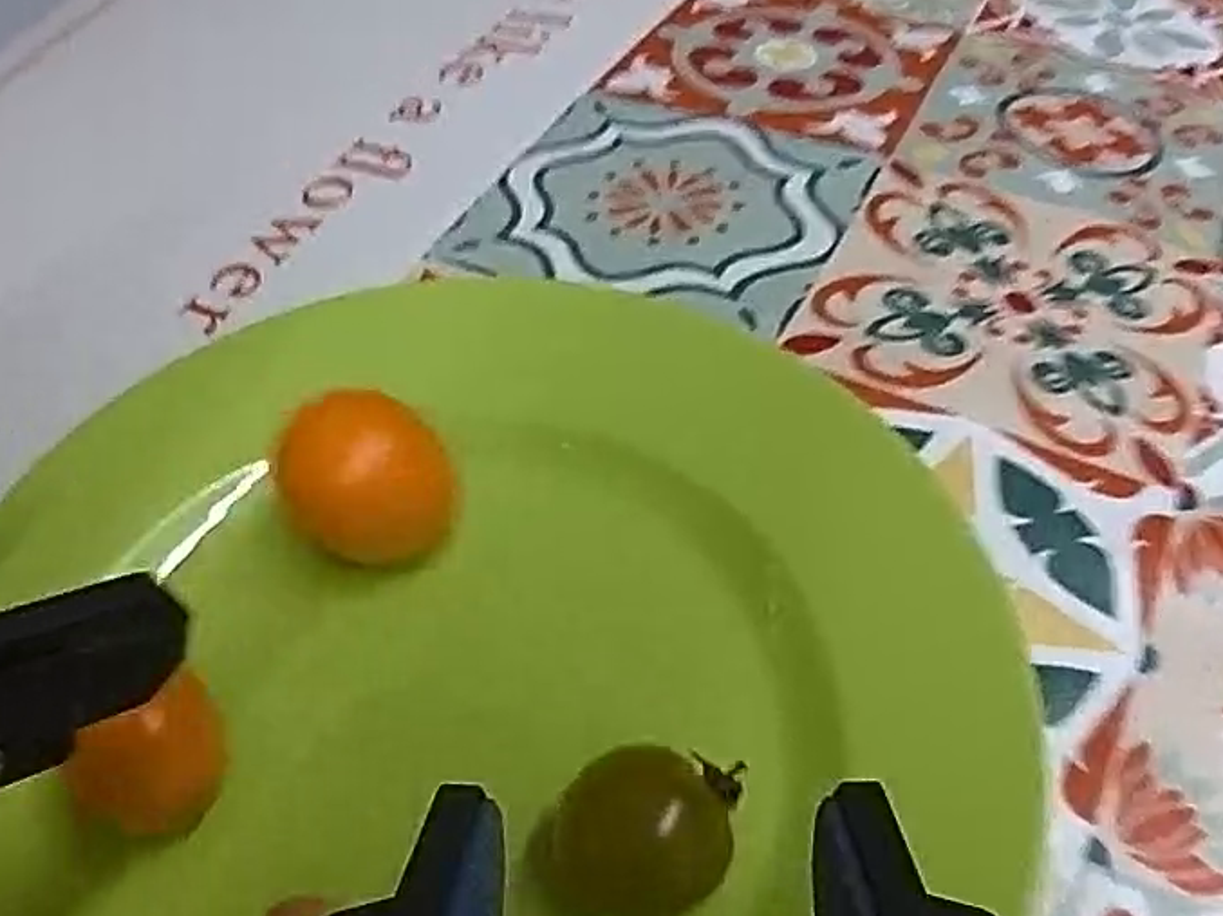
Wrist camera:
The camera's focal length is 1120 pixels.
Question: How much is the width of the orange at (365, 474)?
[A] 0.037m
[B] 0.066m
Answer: [A]

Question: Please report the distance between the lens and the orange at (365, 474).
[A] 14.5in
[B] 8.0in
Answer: [B]

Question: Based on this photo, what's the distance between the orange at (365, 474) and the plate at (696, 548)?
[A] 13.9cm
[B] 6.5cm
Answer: [B]

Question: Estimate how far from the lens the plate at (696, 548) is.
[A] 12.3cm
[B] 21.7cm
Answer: [B]

